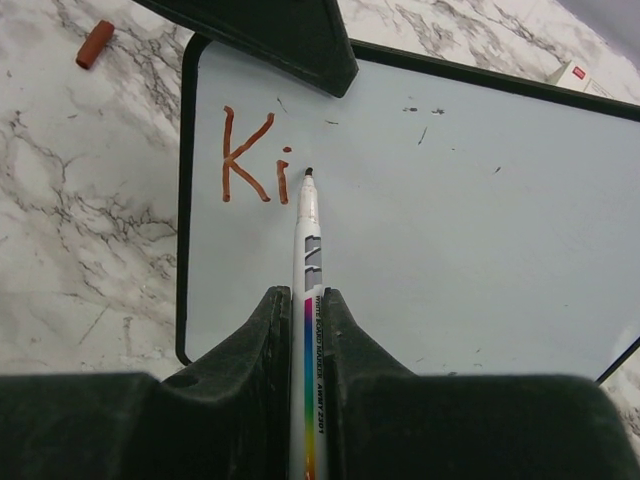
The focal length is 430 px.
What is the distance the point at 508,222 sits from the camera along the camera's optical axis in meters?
0.216

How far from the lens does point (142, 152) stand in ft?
1.084

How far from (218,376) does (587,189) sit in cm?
20.3

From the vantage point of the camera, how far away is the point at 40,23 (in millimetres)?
341

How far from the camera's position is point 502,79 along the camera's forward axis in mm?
174

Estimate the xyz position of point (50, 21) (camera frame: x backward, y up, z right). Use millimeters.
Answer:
(-343, 173, -214)

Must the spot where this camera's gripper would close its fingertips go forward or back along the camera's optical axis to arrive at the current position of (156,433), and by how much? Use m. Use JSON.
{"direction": "back", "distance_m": 0.112}

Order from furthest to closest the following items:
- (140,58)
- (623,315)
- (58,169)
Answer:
(140,58) → (58,169) → (623,315)

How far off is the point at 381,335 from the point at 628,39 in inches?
19.51

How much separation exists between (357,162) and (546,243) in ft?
0.373

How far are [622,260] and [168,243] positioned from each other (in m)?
0.289

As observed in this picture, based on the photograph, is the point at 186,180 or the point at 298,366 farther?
the point at 186,180

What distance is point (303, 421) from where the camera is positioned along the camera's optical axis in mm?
110

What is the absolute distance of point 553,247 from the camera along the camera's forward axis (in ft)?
0.746

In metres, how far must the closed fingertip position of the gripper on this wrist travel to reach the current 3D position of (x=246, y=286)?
0.093

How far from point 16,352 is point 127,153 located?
0.508 ft

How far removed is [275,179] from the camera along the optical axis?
0.643ft

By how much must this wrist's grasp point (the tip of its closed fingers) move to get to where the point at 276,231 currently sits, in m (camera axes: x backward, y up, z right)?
(-0.064, 0.024, -0.018)

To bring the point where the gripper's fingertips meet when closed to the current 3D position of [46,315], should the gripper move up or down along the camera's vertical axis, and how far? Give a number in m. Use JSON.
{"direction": "down", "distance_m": 0.029}

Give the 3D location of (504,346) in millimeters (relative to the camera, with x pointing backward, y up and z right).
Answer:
(-276, -69, 119)

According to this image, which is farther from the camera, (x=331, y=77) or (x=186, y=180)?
(x=186, y=180)

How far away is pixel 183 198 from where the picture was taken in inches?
7.85

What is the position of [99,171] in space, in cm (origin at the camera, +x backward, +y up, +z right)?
(-31.8, 5.0, -16.2)

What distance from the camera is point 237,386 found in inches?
2.64

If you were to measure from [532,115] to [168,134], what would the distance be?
263 mm

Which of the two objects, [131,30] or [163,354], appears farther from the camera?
[131,30]

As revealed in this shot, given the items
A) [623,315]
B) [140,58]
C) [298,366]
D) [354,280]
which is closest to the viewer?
[298,366]
